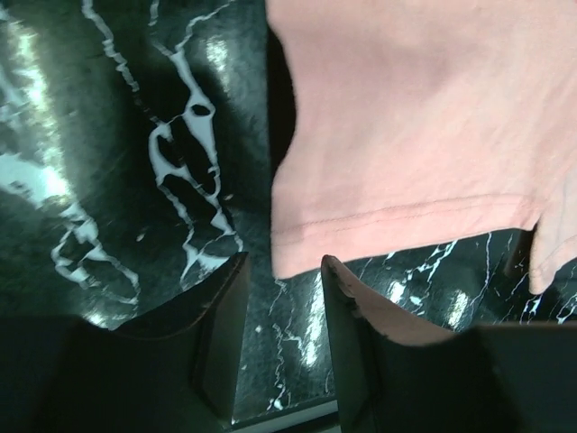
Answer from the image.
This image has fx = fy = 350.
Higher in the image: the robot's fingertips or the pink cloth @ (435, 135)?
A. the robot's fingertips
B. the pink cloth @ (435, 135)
B
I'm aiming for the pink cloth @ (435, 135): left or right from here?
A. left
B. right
B
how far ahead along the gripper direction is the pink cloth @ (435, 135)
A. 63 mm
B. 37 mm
A
